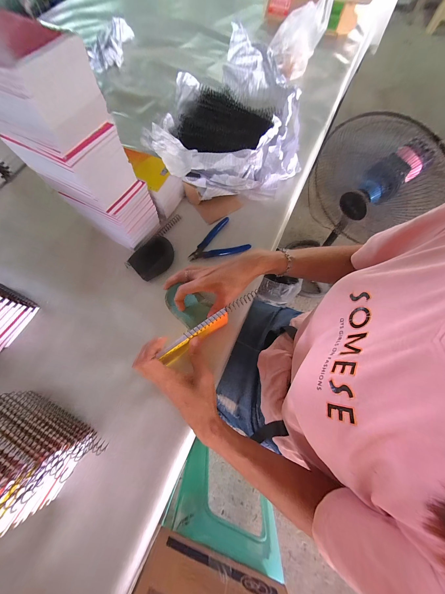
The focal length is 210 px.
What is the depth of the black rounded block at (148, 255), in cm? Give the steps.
Opposite edges: (136, 273), (170, 242)
Real size across the line of sight ~ 8.9 cm
Size in pixels = sqrt((170 - 136)**2 + (273 - 242)**2) = 46 px
Depth = focal length * real size / size in pixels = 210 * 8.9 / 46 = 40.6 cm
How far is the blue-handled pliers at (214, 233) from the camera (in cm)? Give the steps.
Opposite edges: (188, 257), (251, 246)
Real size across the line of sight ~ 13.1 cm
Size in pixels = sqrt((251 - 188)**2 + (257 - 246)**2) = 64 px
Depth = focal length * real size / size in pixels = 210 * 13.1 / 64 = 43.0 cm
